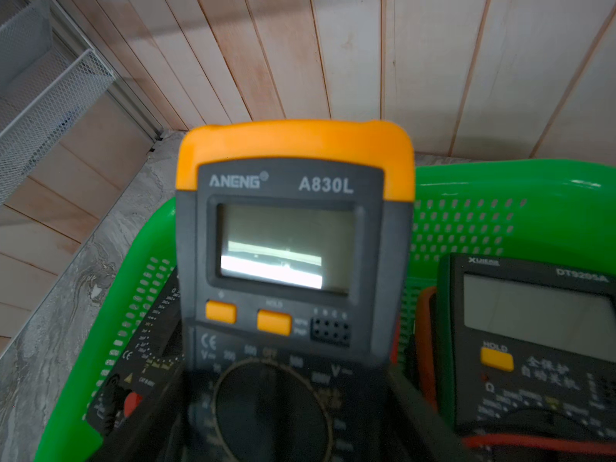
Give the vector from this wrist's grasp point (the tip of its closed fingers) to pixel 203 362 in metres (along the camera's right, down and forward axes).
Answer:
(-0.021, -0.013, -0.022)

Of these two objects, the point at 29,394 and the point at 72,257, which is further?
the point at 72,257

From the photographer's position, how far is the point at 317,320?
7.0 centimetres

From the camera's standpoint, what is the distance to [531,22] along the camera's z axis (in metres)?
0.215

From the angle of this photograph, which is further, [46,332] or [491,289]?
[46,332]

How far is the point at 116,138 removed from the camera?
460 mm

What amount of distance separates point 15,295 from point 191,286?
566 mm

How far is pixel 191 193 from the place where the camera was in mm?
72

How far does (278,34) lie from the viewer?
303mm

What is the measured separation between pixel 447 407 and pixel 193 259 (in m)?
0.137

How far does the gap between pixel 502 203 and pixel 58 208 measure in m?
0.610

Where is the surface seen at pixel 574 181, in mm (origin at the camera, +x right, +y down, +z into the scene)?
(150, -26, 164)

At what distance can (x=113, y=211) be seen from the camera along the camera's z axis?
1.441 ft

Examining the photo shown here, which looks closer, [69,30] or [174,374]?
[174,374]

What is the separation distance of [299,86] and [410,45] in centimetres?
14.4

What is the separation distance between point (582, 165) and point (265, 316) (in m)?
0.201

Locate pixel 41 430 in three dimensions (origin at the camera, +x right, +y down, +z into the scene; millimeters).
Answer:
(-320, 224, 280)

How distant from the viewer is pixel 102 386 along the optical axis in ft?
0.516

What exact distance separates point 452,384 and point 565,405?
0.042 m

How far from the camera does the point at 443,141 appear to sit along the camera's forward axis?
1.053ft

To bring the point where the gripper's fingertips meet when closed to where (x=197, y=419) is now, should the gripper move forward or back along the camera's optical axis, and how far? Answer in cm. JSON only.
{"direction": "back", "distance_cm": 2.2}

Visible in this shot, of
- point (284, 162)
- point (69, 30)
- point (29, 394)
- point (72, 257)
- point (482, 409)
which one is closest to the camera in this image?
point (284, 162)

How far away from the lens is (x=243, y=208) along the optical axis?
70mm

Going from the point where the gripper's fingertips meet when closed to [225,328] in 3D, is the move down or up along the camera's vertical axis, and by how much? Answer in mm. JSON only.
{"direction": "up", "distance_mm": 23}

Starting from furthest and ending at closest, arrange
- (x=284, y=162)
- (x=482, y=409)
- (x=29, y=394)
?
1. (x=29, y=394)
2. (x=482, y=409)
3. (x=284, y=162)

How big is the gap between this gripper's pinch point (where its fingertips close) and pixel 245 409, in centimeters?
2.5

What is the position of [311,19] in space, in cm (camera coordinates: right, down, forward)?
(0.3, -21.2, 27.7)
